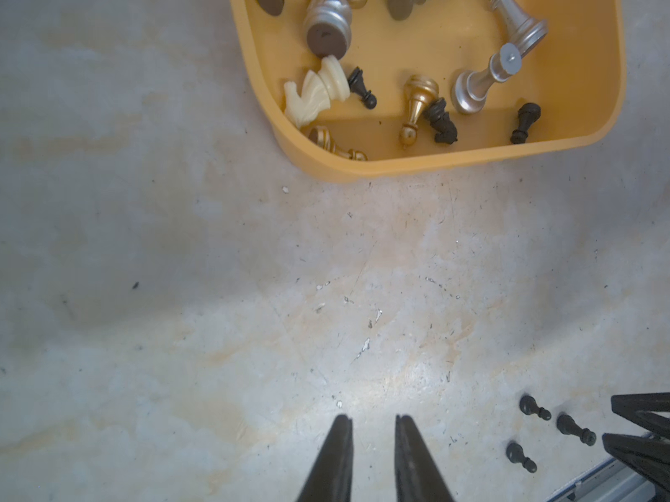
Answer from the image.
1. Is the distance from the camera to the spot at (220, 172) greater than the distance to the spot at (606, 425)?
Nope
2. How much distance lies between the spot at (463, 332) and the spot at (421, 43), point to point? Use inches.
8.3 inches
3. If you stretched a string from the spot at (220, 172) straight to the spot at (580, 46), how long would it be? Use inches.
10.6 inches
